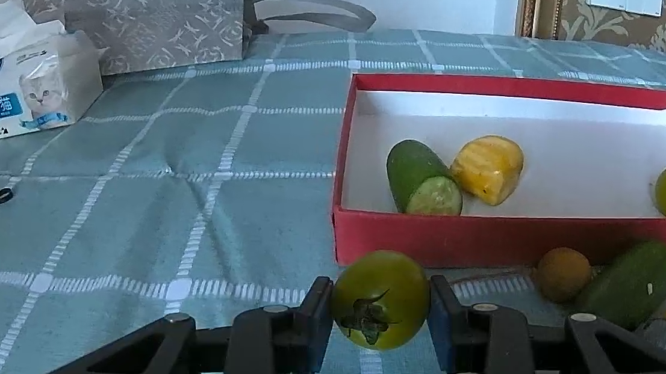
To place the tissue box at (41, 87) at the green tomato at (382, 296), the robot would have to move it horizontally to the right in the image.
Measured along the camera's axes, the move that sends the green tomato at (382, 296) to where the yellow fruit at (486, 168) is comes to 0.061 m right, 0.041 m up and 0.129 m forward.
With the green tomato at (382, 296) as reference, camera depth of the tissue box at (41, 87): farther.
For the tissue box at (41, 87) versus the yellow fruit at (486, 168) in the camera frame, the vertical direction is up.
